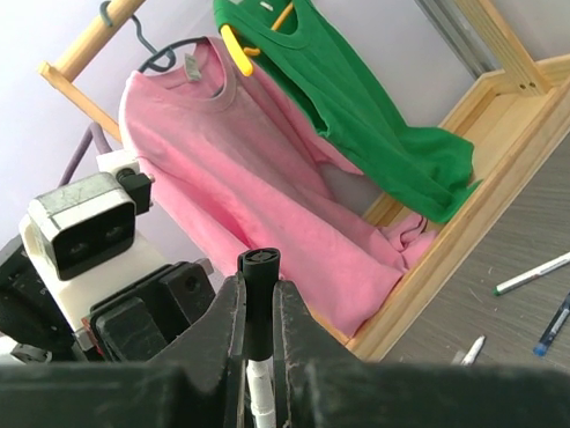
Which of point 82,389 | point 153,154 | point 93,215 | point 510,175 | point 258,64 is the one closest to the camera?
point 82,389

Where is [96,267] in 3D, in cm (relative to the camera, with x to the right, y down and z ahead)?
(-9.5, 2.7, 22.4)

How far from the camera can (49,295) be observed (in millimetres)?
264

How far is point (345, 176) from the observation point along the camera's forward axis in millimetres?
832

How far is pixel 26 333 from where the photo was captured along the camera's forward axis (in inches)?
10.92

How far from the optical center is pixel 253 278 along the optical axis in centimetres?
13.5

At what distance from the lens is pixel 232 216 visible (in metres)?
0.54

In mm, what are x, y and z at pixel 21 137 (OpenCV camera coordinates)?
(-402, -117, 678)

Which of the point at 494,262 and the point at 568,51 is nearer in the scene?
the point at 494,262

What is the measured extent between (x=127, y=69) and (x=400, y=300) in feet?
1.77

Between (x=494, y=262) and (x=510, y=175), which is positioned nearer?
(x=494, y=262)

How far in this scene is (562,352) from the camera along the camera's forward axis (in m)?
0.46

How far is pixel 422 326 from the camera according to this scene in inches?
24.40

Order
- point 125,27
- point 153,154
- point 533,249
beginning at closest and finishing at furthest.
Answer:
point 153,154, point 533,249, point 125,27

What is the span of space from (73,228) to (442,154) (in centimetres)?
72.2

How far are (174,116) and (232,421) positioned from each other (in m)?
0.52

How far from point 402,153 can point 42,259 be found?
538mm

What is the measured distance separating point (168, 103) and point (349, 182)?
0.39 meters

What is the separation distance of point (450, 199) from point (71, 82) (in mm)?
538

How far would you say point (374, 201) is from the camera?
85.7cm

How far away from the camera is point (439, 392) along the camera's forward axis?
0.106ft

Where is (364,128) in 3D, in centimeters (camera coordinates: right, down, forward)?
(10.2, -10.9, 59.3)

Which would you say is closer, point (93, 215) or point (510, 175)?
point (93, 215)
